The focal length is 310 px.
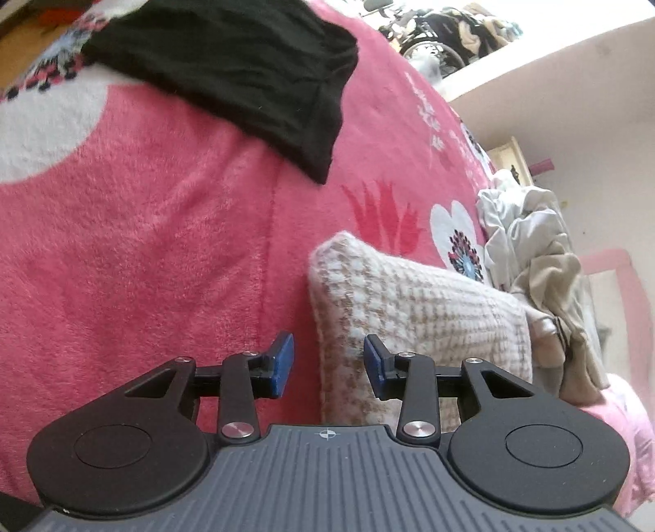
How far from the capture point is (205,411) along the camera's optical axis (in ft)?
0.455

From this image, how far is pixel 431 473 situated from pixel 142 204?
17.2 cm

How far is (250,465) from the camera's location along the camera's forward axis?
0.050 metres

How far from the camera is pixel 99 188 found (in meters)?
0.126

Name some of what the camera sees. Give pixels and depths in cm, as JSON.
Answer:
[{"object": "black garment", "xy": [238, 74], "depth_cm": 19.7}, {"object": "checked beige-and-white garment", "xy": [414, 323], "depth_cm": 20.1}]

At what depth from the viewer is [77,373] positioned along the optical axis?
10.2 centimetres

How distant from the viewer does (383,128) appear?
0.371m

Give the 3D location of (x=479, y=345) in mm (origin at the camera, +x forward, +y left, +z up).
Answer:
(262, -144, -71)

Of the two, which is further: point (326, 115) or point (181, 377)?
point (326, 115)

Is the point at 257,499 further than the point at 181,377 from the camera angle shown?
No

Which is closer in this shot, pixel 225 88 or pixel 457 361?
pixel 225 88

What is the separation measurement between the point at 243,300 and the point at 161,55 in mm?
186

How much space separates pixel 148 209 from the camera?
0.474ft

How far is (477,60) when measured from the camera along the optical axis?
1360mm

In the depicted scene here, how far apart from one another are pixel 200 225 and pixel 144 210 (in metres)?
0.035

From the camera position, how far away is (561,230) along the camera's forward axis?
56.1 centimetres

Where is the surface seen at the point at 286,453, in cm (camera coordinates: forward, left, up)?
(5.3, 0.8, -3.6)

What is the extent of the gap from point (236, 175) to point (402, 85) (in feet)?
1.403
